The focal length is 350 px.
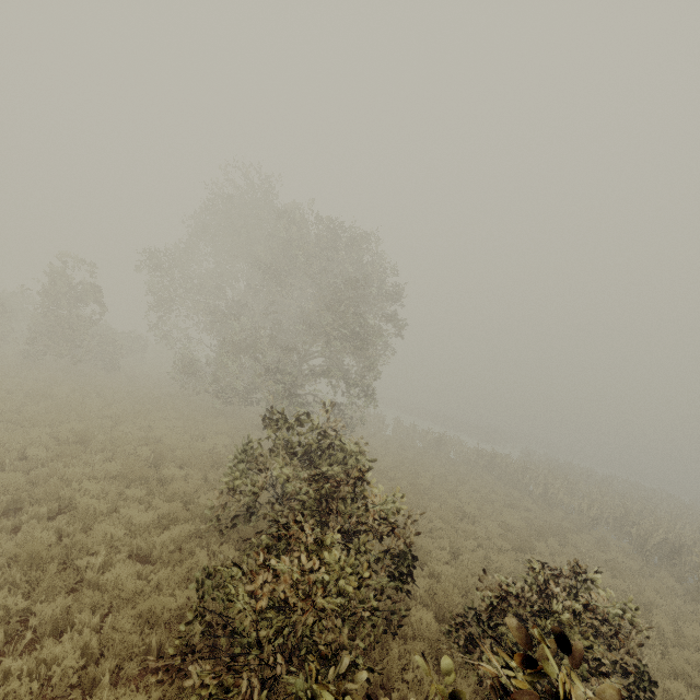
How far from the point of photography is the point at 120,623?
4.80m

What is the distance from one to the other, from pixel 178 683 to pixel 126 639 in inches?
49.1

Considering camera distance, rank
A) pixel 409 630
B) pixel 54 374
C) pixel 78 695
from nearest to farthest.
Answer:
pixel 78 695
pixel 409 630
pixel 54 374

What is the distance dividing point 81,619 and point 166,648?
1.27 meters

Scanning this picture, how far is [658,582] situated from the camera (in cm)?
1212

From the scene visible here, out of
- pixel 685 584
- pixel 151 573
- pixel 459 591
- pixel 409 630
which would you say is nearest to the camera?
pixel 151 573

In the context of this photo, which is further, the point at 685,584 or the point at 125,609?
the point at 685,584

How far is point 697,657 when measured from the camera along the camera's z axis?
25.9 ft

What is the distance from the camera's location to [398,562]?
19.9 feet

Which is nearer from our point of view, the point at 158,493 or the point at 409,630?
the point at 409,630

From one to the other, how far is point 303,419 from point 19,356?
2140cm

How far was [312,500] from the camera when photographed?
20.4 feet

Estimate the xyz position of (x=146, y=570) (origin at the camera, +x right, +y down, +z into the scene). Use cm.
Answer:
(-371, 401, 636)

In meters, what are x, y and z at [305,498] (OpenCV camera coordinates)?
(-0.78, 2.60, 6.13)

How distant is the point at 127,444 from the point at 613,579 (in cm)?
1627

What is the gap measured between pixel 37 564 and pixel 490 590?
24.3 feet

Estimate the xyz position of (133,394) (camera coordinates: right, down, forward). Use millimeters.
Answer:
(-11688, 2397, 18938)

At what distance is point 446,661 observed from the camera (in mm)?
2469

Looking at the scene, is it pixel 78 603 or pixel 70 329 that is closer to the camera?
pixel 78 603

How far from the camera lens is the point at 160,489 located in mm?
9227

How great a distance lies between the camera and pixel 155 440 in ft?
43.2

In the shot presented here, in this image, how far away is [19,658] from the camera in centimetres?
425

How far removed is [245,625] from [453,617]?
140 inches
